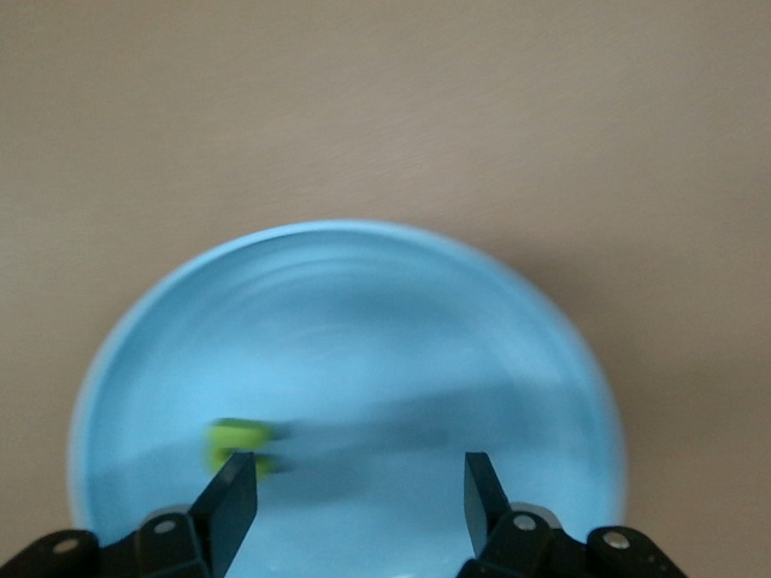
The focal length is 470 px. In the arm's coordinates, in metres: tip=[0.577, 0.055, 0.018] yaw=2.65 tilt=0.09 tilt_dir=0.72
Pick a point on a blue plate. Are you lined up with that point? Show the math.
Blue plate: pixel (362, 361)
Spot straight below the gripper: (364, 441)
Error right in the image: about 0.000 m
Error up in the image: about 0.033 m
Image right, in the arm's axes = (cos(yaw), sin(yaw)) = (cos(2.65), sin(2.65)) = (-0.882, 0.472)
Image up, in the arm's axes = (-sin(yaw), cos(yaw)) = (-0.472, -0.882)
Move = error right * image right + error up * image up = 0.000 * (-0.882, 0.472) + 0.033 * (-0.472, -0.882) = (-0.016, -0.029) m
New position = tip + move = (0.577, 0.055) + (-0.016, -0.029) = (0.561, 0.026) m
Length of the move = sqrt((-0.016)^2 + (-0.029)^2) = 0.033 m
Lined up (within 0.02 m)? 0.033 >= 0.02, so no
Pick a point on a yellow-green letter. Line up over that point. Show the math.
Yellow-green letter: pixel (242, 443)
Spot straight below the gripper: (364, 441)
Error right in the image: about -0.047 m
Error up in the image: about 0.002 m
Image right, in the arm's axes = (cos(yaw), sin(yaw)) = (cos(2.65), sin(2.65)) = (-0.882, 0.472)
Image up, in the arm's axes = (-sin(yaw), cos(yaw)) = (-0.472, -0.882)
Move = error right * image right + error up * image up = -0.047 * (-0.882, 0.472) + 0.002 * (-0.472, -0.882) = (0.041, -0.024) m
New position = tip + move = (0.577, 0.055) + (0.041, -0.024) = (0.618, 0.031) m
Length of the move = sqrt(0.041^2 + (-0.024)^2) = 0.048 m
Lined up before moving (within 0.02 m)? 0.048 >= 0.02, so no
